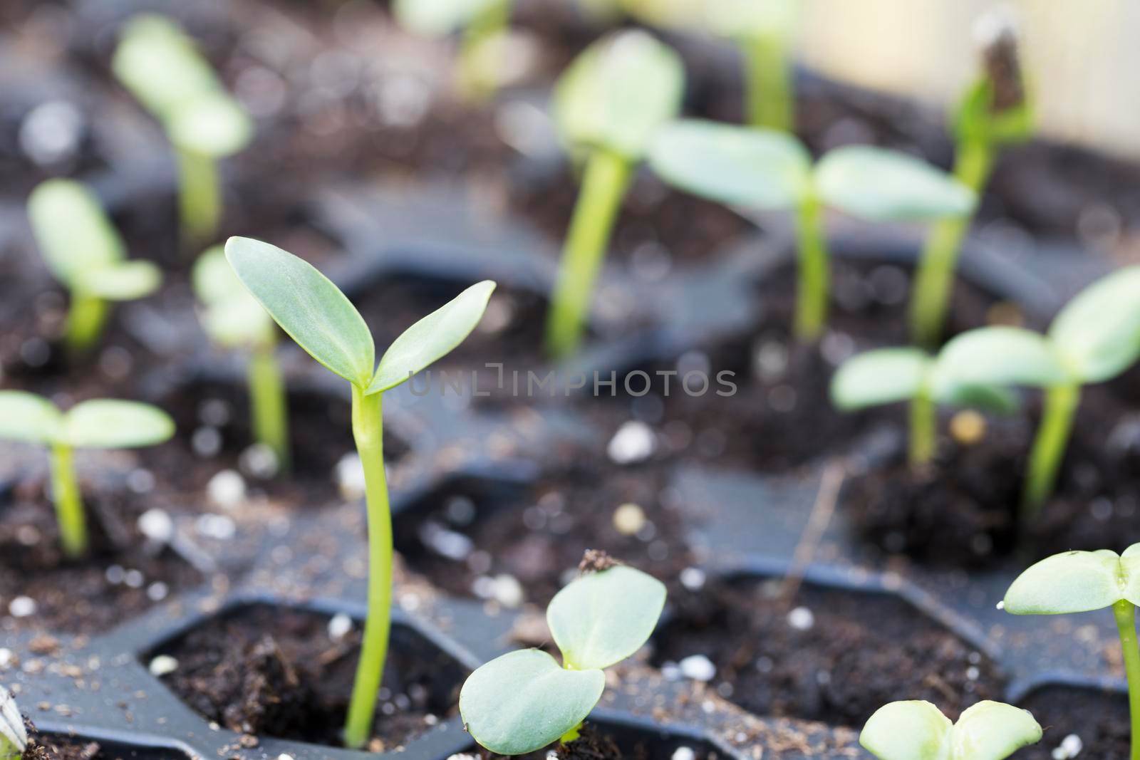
the green sprout at x=370, y=384 size along longest axis = 46 mm
the green stem at x=375, y=566 depth value = 192 mm
the hexagonal tray cell at x=818, y=651 maximum length = 41 mm
the green sprout at x=370, y=384 z-depth = 183 mm
the green stem at x=375, y=566 longest dimension = 37 mm
